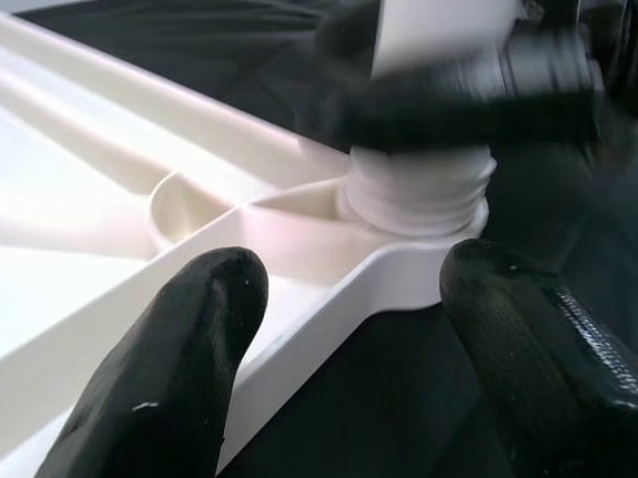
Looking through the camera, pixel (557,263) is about 200 millimeters away.
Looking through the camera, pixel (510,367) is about 70 millimeters away.
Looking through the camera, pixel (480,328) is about 79 millimeters away.
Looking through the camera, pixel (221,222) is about 154 millimeters away.
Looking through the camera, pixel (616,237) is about 215 millimeters away.
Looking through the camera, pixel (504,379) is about 71 millimeters away.
